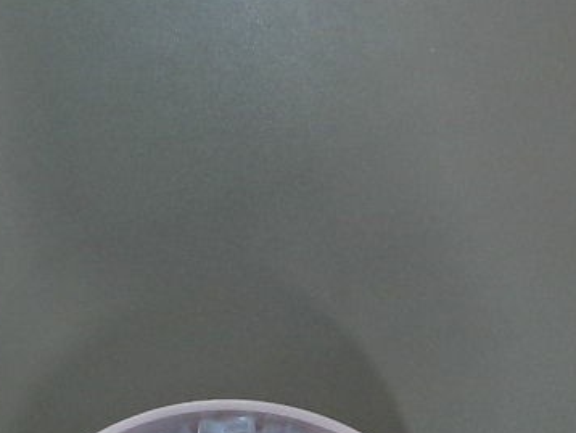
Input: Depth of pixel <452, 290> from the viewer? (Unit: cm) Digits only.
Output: 35.5
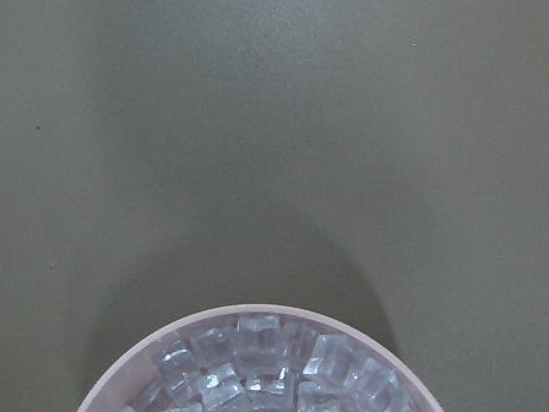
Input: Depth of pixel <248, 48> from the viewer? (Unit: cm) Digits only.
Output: 38.1
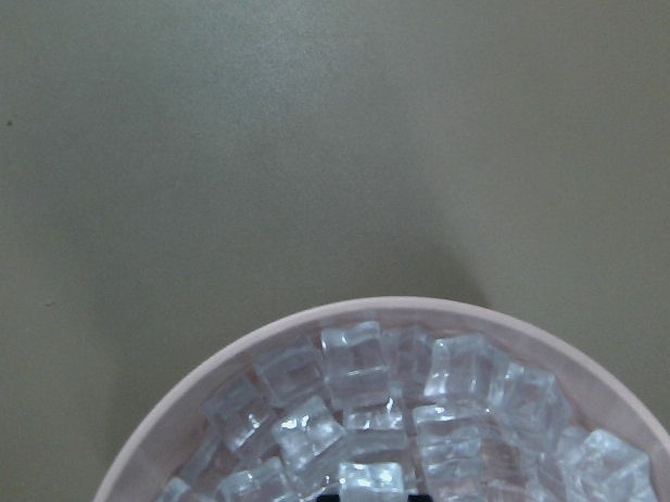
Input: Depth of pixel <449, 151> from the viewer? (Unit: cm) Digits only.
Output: 26.0
